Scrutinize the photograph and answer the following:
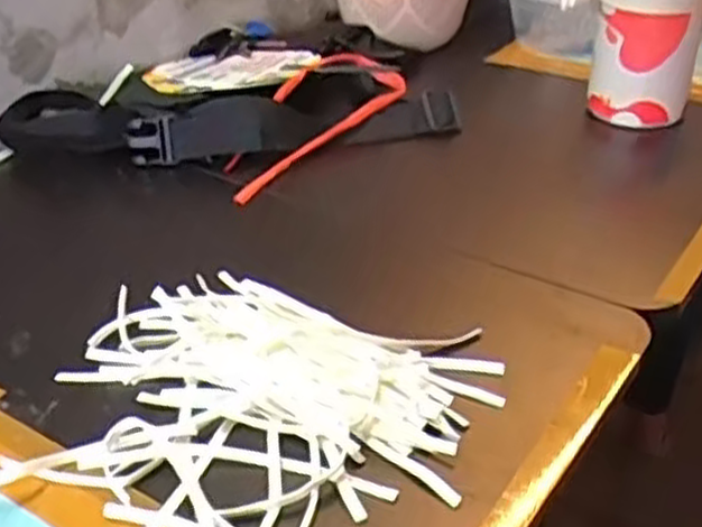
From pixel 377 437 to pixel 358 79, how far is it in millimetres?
495

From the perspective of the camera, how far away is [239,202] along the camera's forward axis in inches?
28.83

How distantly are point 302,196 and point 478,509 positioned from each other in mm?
403

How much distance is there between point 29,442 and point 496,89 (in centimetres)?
65.8

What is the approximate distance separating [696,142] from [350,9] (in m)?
0.429

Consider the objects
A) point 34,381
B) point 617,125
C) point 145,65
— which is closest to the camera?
point 34,381

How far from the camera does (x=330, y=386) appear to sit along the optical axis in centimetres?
49.6

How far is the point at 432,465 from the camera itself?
0.463 meters

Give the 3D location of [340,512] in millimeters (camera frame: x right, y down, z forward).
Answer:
(-5, 128, 441)

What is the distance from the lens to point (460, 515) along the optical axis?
438 mm

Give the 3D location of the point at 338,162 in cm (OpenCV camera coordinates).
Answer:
(-1.2, -9.4, 80.5)

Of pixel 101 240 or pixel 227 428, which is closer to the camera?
pixel 227 428

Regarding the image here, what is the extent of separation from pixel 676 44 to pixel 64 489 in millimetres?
663

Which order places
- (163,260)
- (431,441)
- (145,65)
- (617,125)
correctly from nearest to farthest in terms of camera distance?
(431,441), (163,260), (617,125), (145,65)

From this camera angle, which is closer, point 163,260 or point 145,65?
point 163,260

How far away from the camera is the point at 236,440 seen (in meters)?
0.477

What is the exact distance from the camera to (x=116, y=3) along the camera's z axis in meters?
0.878

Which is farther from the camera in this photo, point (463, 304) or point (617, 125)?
point (617, 125)

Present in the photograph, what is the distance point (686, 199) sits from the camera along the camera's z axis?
0.820 metres

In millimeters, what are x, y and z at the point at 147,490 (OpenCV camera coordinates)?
(-107, 119, 454)

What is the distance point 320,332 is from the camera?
538 millimetres

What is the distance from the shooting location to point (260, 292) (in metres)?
0.582

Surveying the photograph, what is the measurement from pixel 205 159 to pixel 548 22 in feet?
1.657
